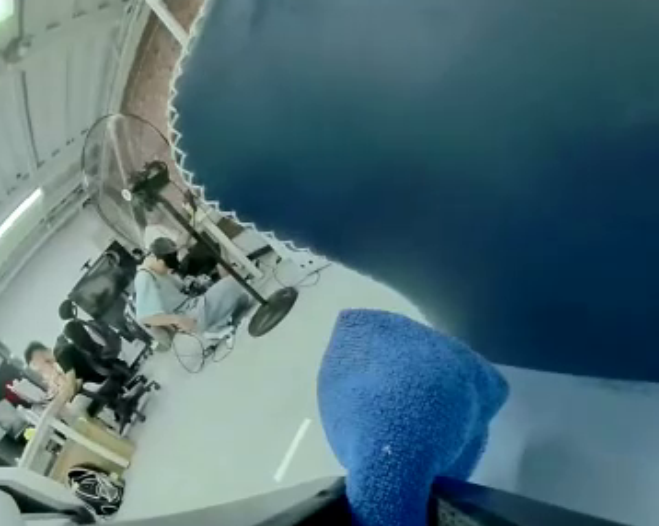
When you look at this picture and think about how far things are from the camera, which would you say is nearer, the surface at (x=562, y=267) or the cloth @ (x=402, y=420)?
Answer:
the cloth @ (x=402, y=420)
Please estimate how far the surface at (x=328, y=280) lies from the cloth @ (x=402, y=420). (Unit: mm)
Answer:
1601 millimeters
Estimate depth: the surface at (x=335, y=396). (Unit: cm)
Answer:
9.5 centimeters
